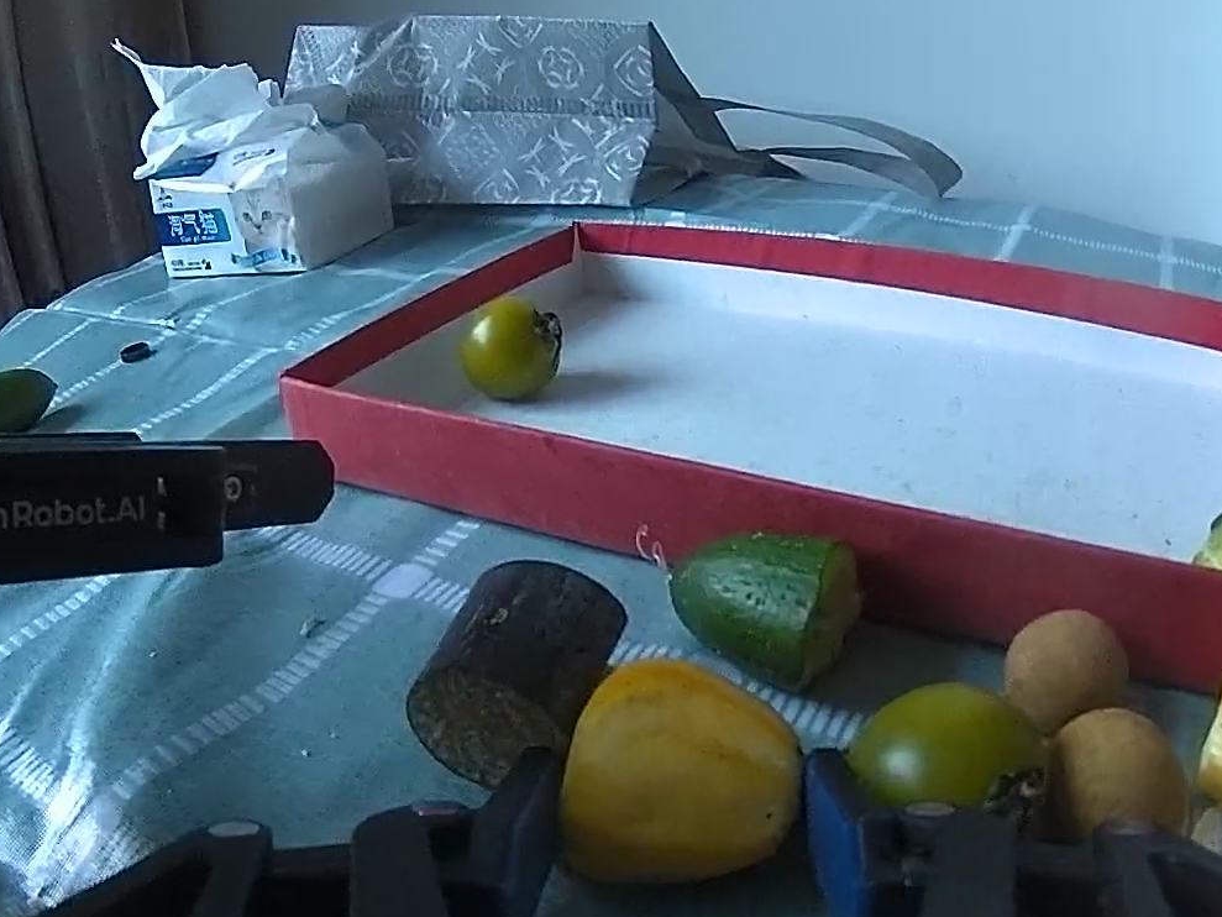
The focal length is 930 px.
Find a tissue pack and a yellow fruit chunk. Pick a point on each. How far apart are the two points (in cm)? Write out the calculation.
Tissue pack: at (287, 200), depth ≈ 46.3 cm
Yellow fruit chunk: at (678, 786), depth ≈ 12.2 cm
Difference in the image plane ≈ 31.8 cm
Depth difference = 46.3 - 12.2 = 34.1 cm
Straight-line distance = sqrt(difference in the image plane^2 + depth difference^2) = sqrt(31.8^2 + 34.1^2) = 46.6 cm
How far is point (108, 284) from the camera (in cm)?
52.4
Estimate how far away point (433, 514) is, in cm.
26.3
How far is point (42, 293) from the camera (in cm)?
84.8
